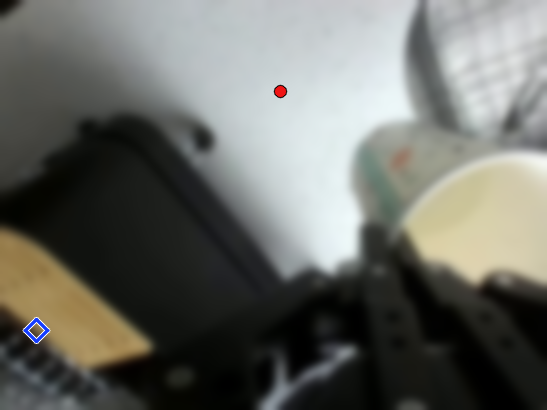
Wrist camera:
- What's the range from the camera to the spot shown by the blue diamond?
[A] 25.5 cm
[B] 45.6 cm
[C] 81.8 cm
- [A]
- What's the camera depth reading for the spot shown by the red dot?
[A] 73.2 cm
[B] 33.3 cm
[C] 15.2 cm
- [B]
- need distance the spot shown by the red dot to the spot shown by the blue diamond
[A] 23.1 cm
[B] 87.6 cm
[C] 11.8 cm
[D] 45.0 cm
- [A]
